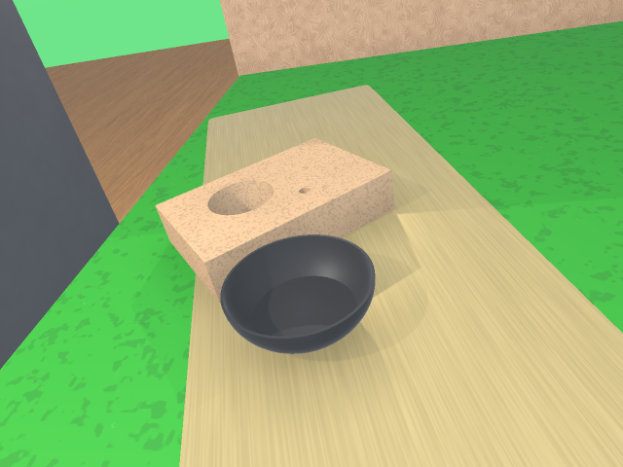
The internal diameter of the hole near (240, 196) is 5cm.
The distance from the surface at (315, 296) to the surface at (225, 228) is 8cm.
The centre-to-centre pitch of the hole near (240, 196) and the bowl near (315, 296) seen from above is 11cm.
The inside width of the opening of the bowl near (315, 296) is 8cm.
